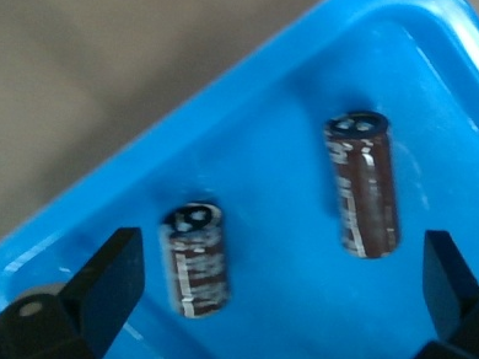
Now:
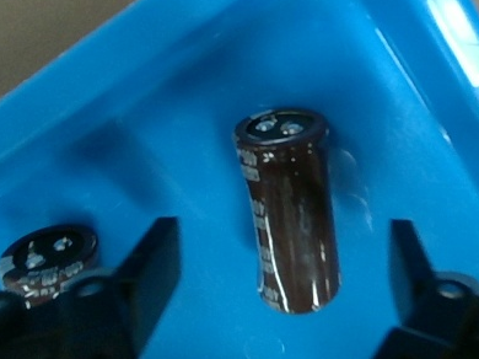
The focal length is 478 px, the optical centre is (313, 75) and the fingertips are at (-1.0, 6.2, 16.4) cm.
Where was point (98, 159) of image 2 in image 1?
[222, 152]
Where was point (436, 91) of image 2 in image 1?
[467, 95]
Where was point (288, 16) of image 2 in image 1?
[358, 47]
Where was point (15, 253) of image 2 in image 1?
[171, 222]
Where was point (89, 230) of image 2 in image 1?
[214, 205]
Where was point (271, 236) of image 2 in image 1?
[353, 202]
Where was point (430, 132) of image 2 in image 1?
[463, 125]
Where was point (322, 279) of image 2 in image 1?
[388, 233]
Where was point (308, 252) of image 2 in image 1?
[378, 213]
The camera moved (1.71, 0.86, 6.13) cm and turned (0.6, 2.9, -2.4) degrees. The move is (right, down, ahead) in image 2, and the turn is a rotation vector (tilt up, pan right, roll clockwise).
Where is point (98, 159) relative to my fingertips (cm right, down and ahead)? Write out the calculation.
Match in image 1: (222, 152)
Lens distortion: small
Without the rotation = (222, 152) rotated by (-0.6, -2.9, 2.4) degrees = (193, 154)
Shift in x = 193 − 98 = 95 px
Pixels from centre = 193 − 313 = -120 px
Depth = (focal length × move right − pixels from centre × move ahead) ÷ shift = (478 × 1.71 − (-120) × 6.13) ÷ 95 = (817.38 − (-735.6)) ÷ 95 = 1552.98 ÷ 95 = 16.3 cm
Right of the camera = (x − centre x) × depth ÷ focal length = (98 − 313) × 16.3 ÷ 478 = -7.3 cm
Down from the camera = (y − centre y) × depth ÷ focal length = (159 − 75) × 16.3 ÷ 478 = 2.9 cm
Offset = (right, down, depth) − fingertips = (-7.3, 2.9, 16.3) − (-1.0, 6.2, 16.4) = (-6.3, -3.3, -0.1) cm
Would the fingertips close on that exact spot? no
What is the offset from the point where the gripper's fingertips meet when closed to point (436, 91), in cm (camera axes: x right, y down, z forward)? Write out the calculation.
Match in image 1: (467, 95)
Lens distortion: small
Without the rotation = (467, 95) rotated by (-0.6, -2.9, 2.4) degrees = (440, 106)
Shift in y = 106 − 91 = 15 px
Pixels from centre = 106 − 75 = 31 px
Depth = (focal length × move down − pixels from centre × move ahead) ÷ shift = (478 × 0.86 − 31 × 6.13) ÷ 15 = (411.08 − 190.03) ÷ 15 = 221.05 ÷ 15 = 14.7 cm
Right of the camera = (x − centre x) × depth ÷ focal length = (436 − 313) × 14.7 ÷ 478 = 3.8 cm
Down from the camera = (y − centre y) × depth ÷ focal length = (91 − 75) × 14.7 ÷ 478 = 0.5 cm
Offset = (right, down, depth) − fingertips = (3.8, 0.5, 14.7) − (-1.0, 6.2, 16.4) = (4.8, -5.7, -1.7) cm
Would the fingertips close on that exact spot? no
